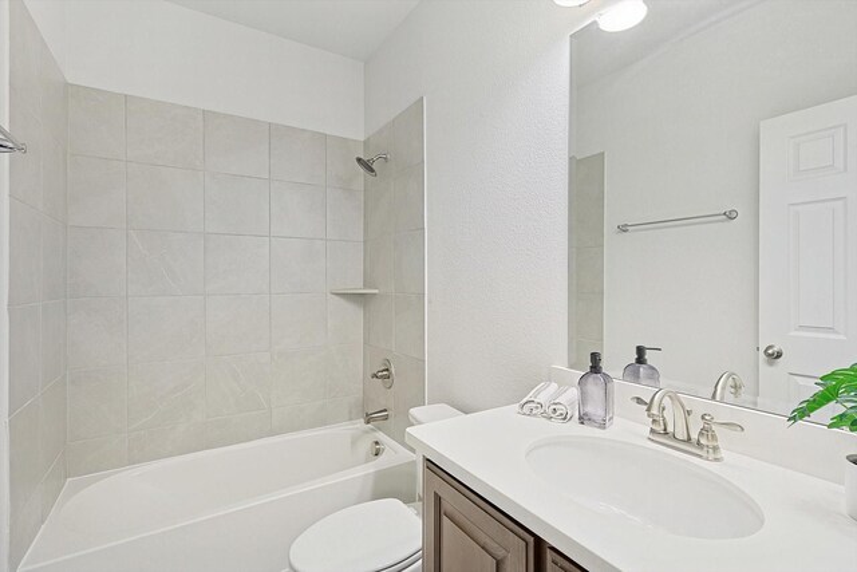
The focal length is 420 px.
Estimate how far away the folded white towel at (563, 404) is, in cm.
109.2
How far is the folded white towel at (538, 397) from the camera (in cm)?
113.1
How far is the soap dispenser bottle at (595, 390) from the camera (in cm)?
103.6
